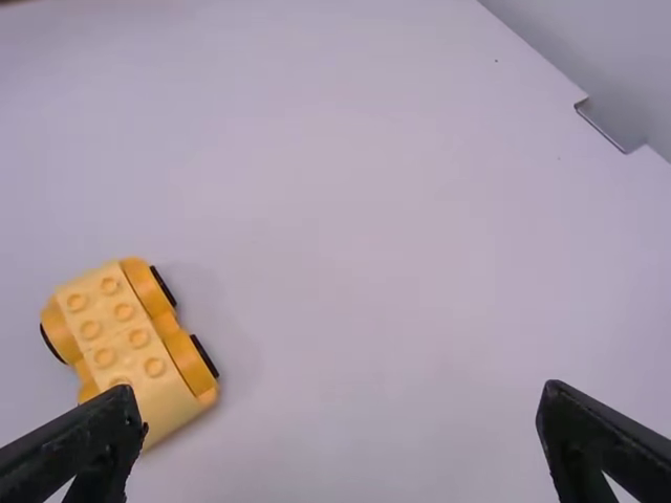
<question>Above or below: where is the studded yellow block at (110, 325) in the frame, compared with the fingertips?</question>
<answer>above</answer>
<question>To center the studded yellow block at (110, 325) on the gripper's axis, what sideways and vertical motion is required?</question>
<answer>left 10.6 centimetres; down 3.9 centimetres</answer>
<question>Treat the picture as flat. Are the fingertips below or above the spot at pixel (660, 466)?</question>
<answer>above</answer>
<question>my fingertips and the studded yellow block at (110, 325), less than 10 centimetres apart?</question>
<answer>no</answer>
